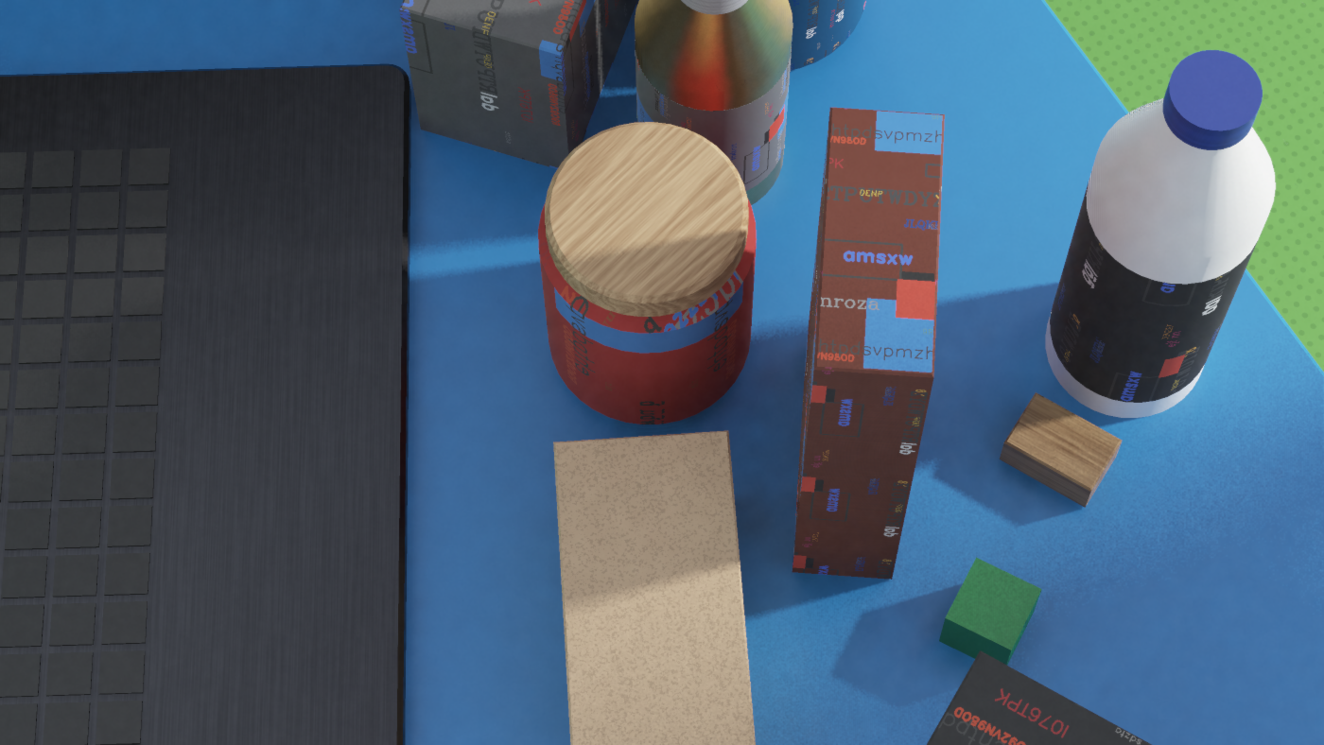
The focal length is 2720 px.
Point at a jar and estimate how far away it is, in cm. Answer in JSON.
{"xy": [648, 272], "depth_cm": 94.8}
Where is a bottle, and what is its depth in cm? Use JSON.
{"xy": [1162, 241], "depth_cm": 91.5}
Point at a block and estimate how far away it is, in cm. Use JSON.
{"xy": [1060, 449], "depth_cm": 101.8}
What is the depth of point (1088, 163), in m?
1.087
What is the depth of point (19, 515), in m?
1.015
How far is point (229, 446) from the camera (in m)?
1.027
